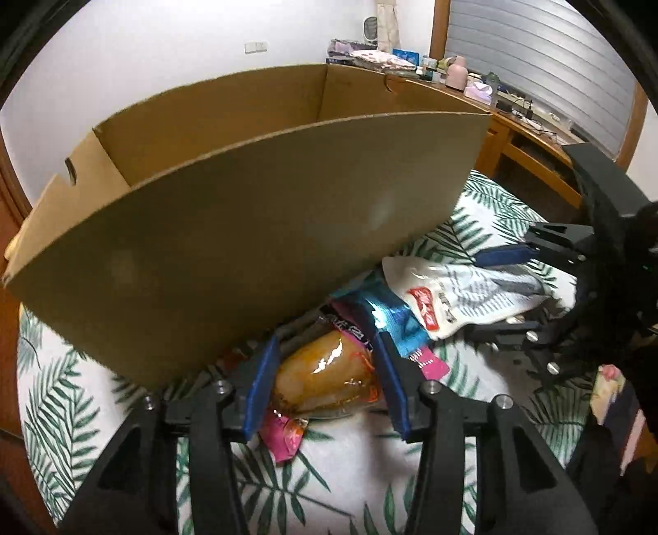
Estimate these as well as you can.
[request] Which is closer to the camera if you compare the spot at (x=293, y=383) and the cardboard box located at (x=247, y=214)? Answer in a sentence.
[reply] In the comparison between the spot at (x=293, y=383) and the cardboard box located at (x=247, y=214), the closer to the camera is the cardboard box located at (x=247, y=214).
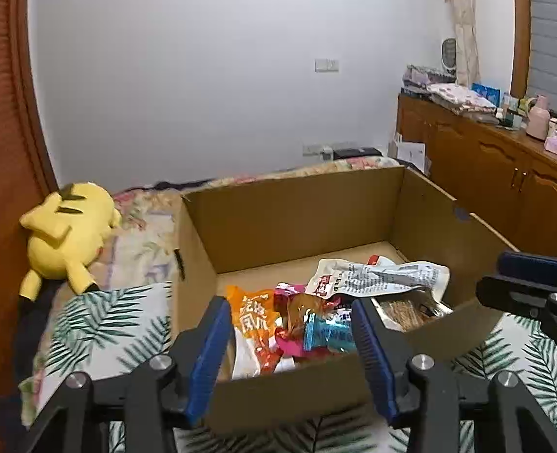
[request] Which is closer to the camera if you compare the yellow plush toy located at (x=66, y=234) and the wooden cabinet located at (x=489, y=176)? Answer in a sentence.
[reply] In the comparison between the yellow plush toy located at (x=66, y=234) and the wooden cabinet located at (x=489, y=176), the closer to the camera is the yellow plush toy.
